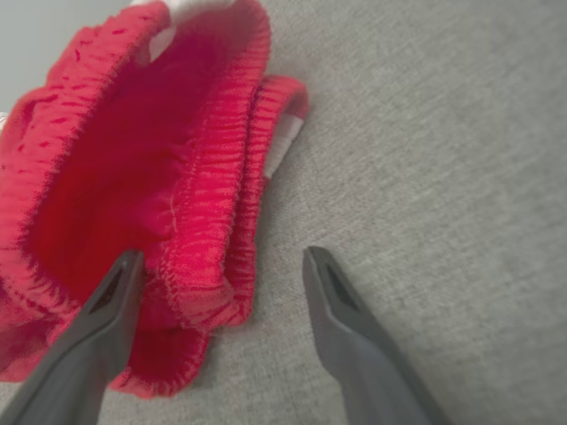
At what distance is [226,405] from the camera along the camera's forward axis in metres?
0.105

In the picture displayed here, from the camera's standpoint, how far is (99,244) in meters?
0.107

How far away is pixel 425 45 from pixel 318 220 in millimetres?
51

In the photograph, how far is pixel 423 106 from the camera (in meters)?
0.099

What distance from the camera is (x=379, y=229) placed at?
0.095 m

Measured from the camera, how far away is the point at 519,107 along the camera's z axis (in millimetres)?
87

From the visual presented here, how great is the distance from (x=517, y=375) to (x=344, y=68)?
3.43 inches

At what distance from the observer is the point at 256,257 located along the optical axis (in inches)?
4.47

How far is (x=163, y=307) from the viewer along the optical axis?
105 millimetres

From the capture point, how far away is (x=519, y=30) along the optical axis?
9.3 cm

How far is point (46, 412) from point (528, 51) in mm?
115

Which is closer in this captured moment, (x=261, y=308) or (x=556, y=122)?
(x=556, y=122)

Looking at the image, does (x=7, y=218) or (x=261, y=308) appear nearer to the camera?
(x=7, y=218)

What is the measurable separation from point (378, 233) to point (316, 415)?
0.146ft

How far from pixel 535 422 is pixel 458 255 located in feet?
0.104

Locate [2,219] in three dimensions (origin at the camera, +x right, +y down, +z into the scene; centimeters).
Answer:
(-6.2, 0.1, 7.8)

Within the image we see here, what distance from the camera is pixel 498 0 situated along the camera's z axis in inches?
3.87

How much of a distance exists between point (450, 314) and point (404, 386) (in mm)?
22

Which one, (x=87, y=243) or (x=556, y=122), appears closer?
(x=556, y=122)

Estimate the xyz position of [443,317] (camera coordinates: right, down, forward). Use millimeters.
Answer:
(32, 21, 84)

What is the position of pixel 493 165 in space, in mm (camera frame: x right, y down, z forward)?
(42, -10, 87)
